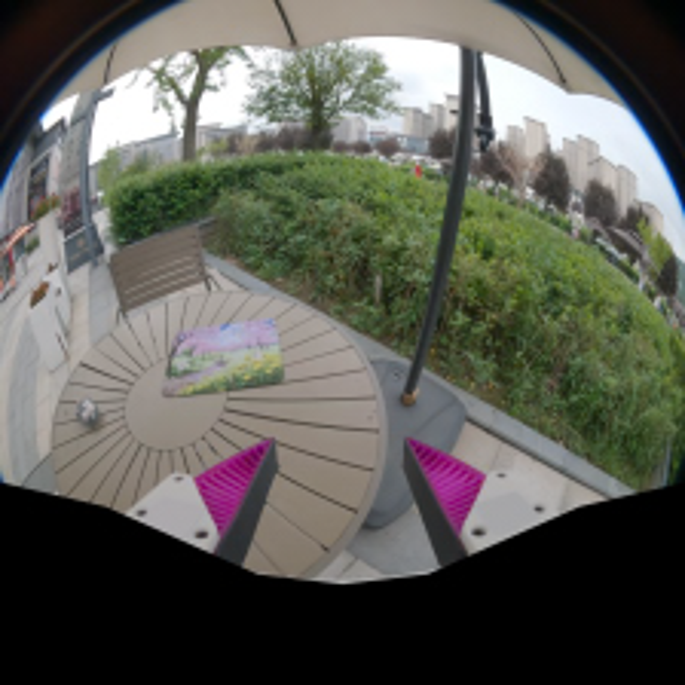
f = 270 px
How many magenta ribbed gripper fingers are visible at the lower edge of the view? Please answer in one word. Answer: Two
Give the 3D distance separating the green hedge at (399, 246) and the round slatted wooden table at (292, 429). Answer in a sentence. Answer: The green hedge at (399, 246) and the round slatted wooden table at (292, 429) sit about 1.618 meters from each other.
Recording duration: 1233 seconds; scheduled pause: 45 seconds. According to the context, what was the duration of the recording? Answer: The recording lasted 1233 seconds.
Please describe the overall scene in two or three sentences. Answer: The photo shows an outdoor seating area with a round slatted table beneath a pale parasol, and a rectangular mat with a colourful landscape picture lies on the table. A slatted seat stands beside the table, and a dense green hedge runs along the paving. Trees and tall buildings are visible in the background under a bright, pale sky.
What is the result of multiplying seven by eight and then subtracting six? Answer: The result is fifty.
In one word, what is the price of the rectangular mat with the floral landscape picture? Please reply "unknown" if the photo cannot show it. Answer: Unknown
